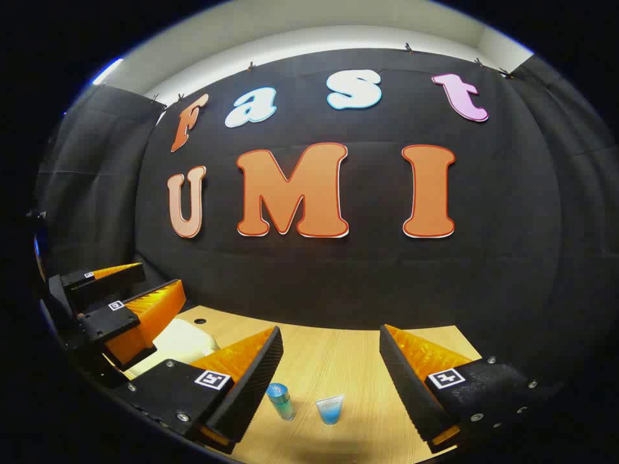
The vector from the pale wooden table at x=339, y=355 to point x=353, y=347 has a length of 59 millimetres.
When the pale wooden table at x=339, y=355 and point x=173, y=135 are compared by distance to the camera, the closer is the pale wooden table at x=339, y=355.
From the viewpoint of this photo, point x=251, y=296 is 673 millimetres away.
